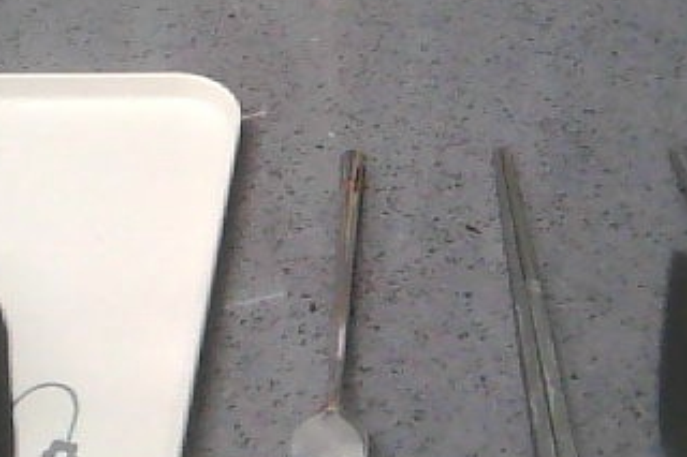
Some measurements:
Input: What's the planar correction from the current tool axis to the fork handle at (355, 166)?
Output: 0.9 cm to the right and 11.8 cm down
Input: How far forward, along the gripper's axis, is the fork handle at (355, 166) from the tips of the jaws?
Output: 30.2 cm
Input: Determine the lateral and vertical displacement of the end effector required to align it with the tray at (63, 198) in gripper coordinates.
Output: 11.1 cm to the left and 12.7 cm down
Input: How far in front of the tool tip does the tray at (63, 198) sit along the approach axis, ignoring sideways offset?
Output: 28.9 cm
